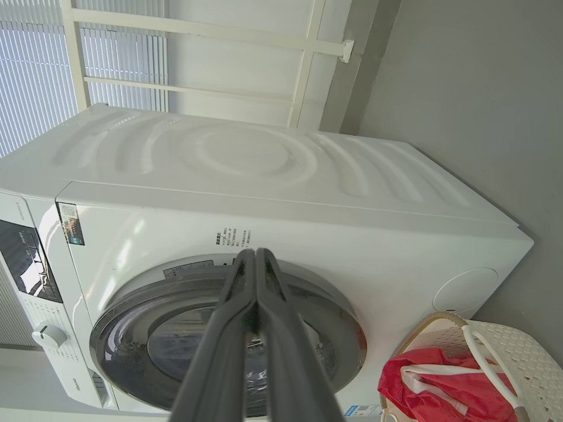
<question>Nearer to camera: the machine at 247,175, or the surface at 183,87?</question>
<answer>machine at 247,175</answer>
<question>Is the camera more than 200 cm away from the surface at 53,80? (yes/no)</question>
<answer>No</answer>
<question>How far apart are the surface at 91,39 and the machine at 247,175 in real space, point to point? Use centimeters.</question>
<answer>97.1</answer>
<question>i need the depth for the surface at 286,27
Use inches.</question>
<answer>44.6</answer>
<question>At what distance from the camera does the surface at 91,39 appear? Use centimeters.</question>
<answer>99.2</answer>
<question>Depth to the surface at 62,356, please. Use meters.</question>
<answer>0.484</answer>
